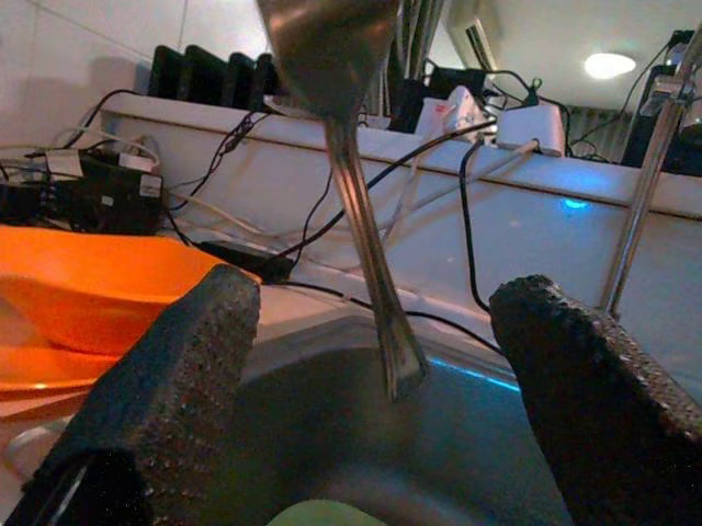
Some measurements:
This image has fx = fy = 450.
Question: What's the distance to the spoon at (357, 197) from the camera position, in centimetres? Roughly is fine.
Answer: About 10 centimetres.

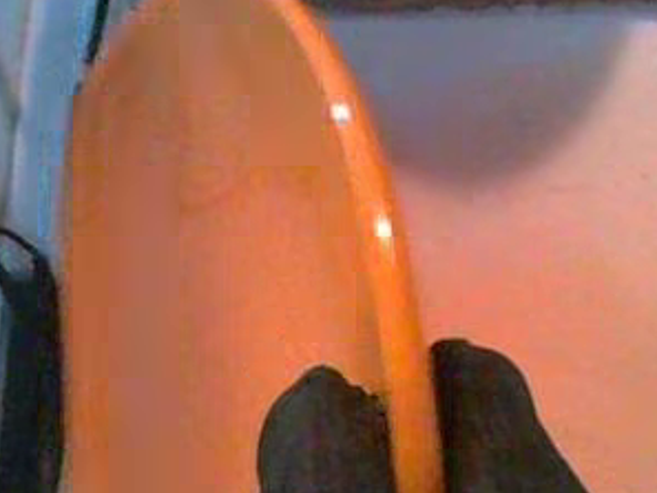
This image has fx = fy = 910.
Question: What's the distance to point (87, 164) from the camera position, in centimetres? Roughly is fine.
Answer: About 24 centimetres.

